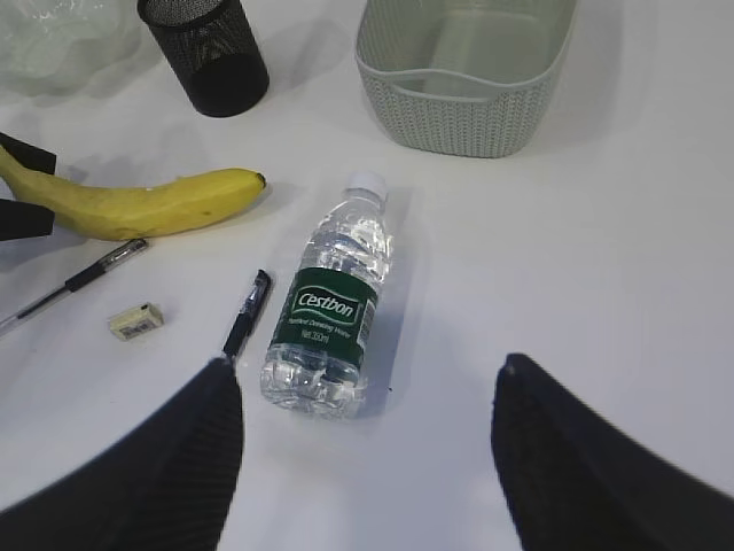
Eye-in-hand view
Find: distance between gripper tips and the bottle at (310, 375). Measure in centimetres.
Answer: 22.0 cm.
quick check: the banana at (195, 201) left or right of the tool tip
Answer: Left, as far as I can tell.
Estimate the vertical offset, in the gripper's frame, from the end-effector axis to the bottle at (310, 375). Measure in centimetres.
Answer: It's 13.0 cm down.
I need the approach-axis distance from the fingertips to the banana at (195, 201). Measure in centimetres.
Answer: 32.0 cm or so.
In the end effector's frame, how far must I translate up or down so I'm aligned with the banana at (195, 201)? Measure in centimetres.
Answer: You'd move 7.1 cm down.
